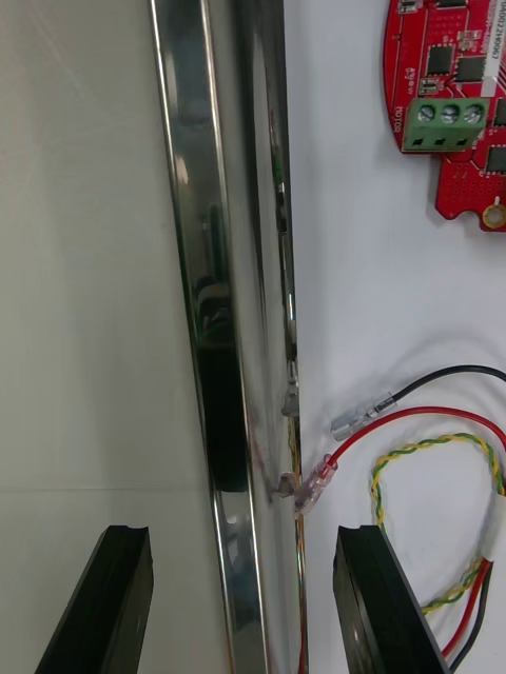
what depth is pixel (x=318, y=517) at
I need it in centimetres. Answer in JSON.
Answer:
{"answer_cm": 14.1}
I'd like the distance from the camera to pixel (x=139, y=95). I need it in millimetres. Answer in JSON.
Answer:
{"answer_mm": 111}
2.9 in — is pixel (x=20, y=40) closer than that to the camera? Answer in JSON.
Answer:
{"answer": false}
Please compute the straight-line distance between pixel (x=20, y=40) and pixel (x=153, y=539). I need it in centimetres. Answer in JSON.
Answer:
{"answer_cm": 16.2}
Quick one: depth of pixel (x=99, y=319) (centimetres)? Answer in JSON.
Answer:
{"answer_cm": 13.0}
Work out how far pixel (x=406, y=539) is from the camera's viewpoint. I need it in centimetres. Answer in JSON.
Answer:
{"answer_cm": 14.1}
